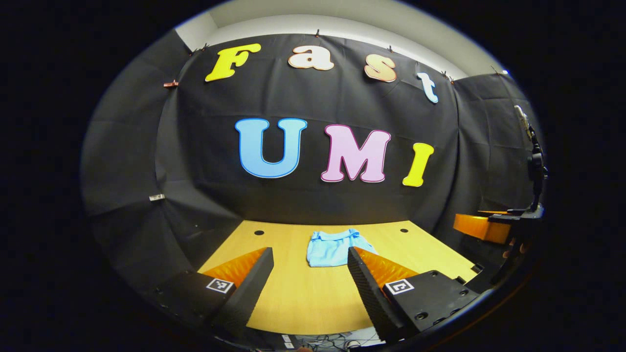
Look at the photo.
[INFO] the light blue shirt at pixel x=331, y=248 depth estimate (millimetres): 632
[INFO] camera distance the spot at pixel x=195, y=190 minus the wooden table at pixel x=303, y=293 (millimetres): 319
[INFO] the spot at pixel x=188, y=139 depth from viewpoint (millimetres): 630
